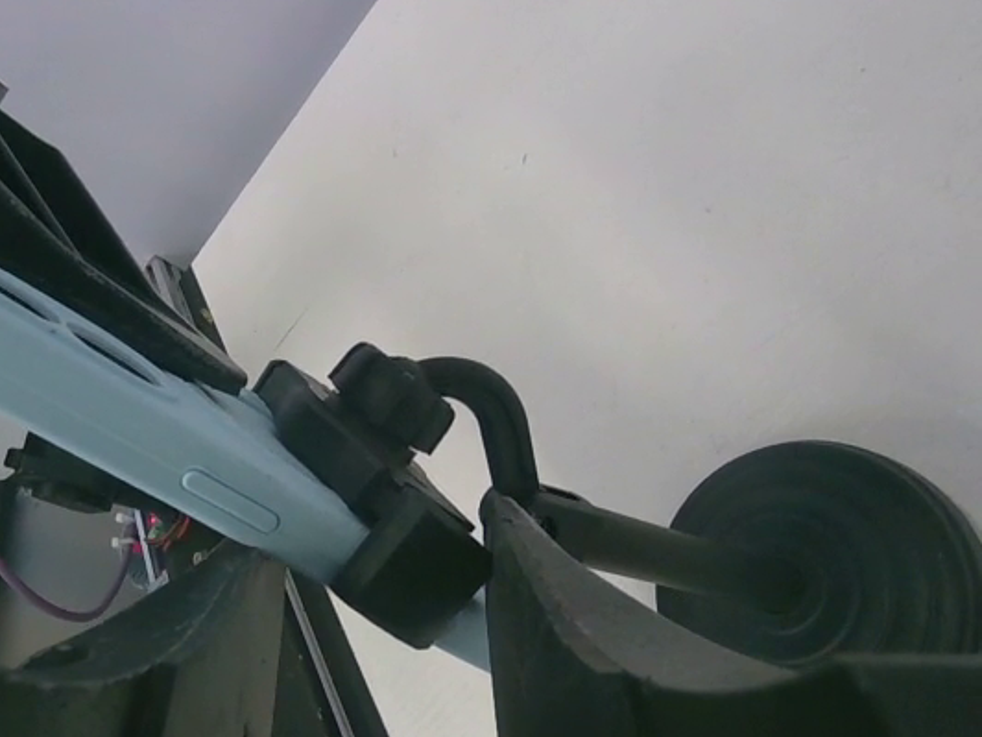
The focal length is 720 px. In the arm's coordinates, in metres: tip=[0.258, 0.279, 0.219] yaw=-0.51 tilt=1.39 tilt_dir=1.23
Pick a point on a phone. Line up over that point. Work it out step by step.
Phone: at (80, 394)
Spot straight below the gripper: (386, 514)
Offset right in the image ≈ 0.009 m, after correcting for the viewing angle (in raw pixels, the point is left of the landing spot)
Offset up in the image ≈ -0.003 m
Image right, in the arm's axes = (cos(yaw), sin(yaw)) = (cos(-0.51), sin(-0.51)) = (0.873, -0.488)
Image up, in the arm's axes = (-sin(yaw), cos(yaw)) = (0.488, 0.873)
Move = offset right * image right + offset up * image up = 0.009 * (0.873, -0.488) + (-0.003) * (0.488, 0.873) = (0.006, -0.007) m
Target = tip + move = (0.258, 0.279) + (0.006, -0.007) = (0.264, 0.272) m
Length of the move = sqrt(0.006^2 + (-0.007)^2) = 0.009 m
Already lined up (within 0.02 m)? 0.009 < 0.02, so yes
